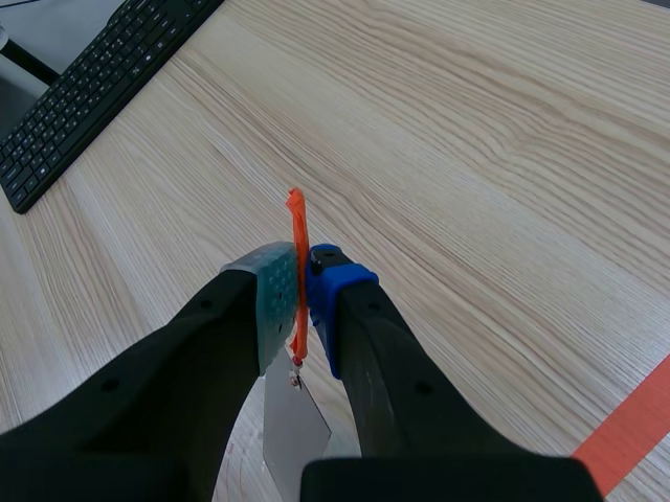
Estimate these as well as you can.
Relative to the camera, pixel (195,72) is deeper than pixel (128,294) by 6.6 cm.
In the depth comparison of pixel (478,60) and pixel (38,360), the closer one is pixel (478,60).
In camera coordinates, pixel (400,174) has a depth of 29.2 cm.
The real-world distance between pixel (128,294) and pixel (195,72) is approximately 23.6 cm.
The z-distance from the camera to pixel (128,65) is 45.3 cm.
